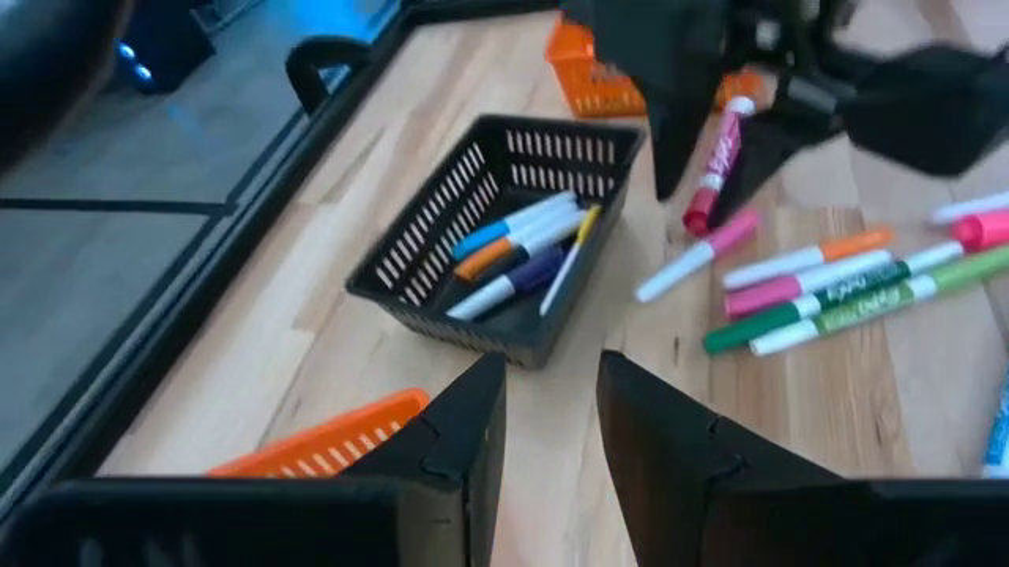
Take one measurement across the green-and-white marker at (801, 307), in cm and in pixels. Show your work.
Actual span ~ 13.6 cm
Opposite edges: (704, 347), (958, 244)
Span in pixels = sqrt((958 - 704)**2 + (347 - 244)**2) = 274 px
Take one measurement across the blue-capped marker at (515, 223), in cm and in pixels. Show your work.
Actual span ~ 8.6 cm
Opposite edges: (453, 252), (574, 196)
Span in pixels = sqrt((574 - 453)**2 + (252 - 196)**2) = 133 px
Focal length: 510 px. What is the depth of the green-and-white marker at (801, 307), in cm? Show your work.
Distance from the camera = focal length * actual span / span in pixels = 510 * 13.6 / 274 = 25.3 cm
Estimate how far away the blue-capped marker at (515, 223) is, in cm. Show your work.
Distance from the camera = focal length * actual span / span in pixels = 510 * 8.6 / 133 = 33.0 cm
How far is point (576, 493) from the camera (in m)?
0.224
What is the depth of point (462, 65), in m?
0.500
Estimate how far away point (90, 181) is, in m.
2.445
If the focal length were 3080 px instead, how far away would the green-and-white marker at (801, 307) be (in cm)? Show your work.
Distance from the camera = focal length * actual span / span in pixels = 3080 * 13.6 / 274 = 152.9 cm
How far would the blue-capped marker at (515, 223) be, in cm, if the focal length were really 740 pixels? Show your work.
Distance from the camera = focal length * actual span / span in pixels = 740 * 8.6 / 133 = 47.8 cm
